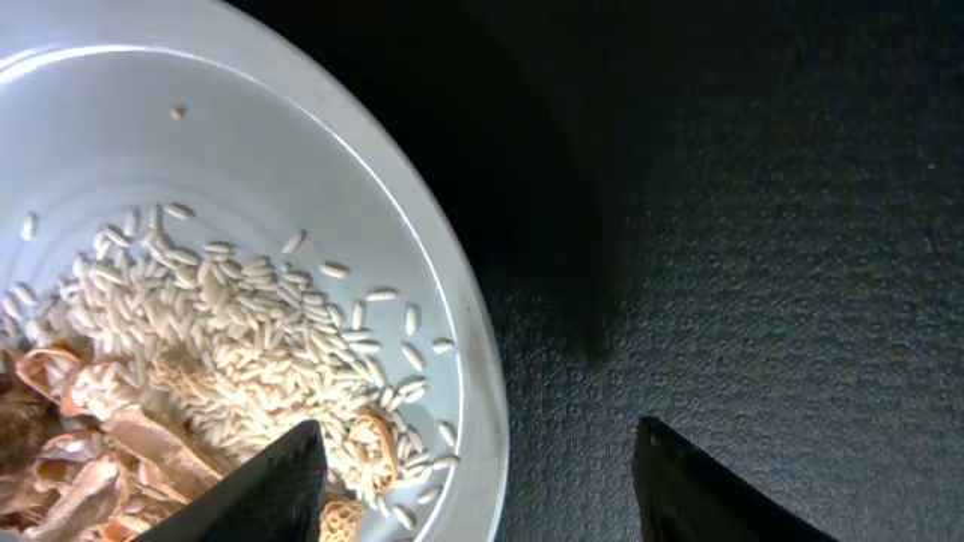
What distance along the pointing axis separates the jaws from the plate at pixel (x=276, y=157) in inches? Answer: 1.5 inches
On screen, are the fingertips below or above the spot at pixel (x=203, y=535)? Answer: above
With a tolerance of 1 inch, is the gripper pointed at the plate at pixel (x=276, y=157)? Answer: no
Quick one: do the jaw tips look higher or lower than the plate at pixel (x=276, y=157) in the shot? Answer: lower
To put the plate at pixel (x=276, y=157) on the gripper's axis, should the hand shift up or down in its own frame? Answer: up
